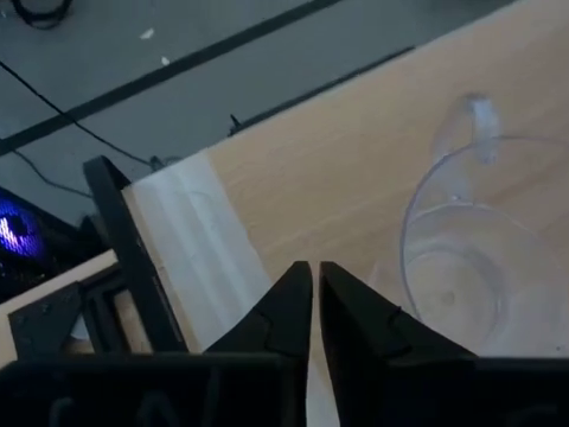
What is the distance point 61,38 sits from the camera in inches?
65.13

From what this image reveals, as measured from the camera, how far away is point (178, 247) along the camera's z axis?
0.190 meters

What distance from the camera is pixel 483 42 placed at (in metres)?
0.220

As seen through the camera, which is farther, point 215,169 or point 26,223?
point 26,223

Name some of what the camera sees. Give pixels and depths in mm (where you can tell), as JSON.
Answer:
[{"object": "glass", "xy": [473, 256]}, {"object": "whitish strip", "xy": [200, 231], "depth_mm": 192}]

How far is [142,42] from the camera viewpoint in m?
1.612

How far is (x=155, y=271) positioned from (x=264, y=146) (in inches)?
3.36

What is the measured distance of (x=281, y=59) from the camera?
152.2cm

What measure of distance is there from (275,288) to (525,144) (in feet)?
0.577

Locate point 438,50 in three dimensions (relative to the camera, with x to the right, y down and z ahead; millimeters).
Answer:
(89, -94, 221)

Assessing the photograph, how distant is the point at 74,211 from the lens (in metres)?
1.372

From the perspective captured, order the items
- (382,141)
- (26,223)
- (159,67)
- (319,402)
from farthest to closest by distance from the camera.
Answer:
(159,67) > (26,223) > (382,141) > (319,402)

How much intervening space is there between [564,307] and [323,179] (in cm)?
12.4

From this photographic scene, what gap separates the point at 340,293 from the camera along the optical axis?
8.3 centimetres

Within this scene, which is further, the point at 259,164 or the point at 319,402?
the point at 259,164

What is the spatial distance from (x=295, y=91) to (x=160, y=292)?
1.394m

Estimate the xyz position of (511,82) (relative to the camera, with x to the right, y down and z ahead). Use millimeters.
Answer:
(125, -72, 210)

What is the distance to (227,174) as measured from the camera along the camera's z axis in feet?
0.667
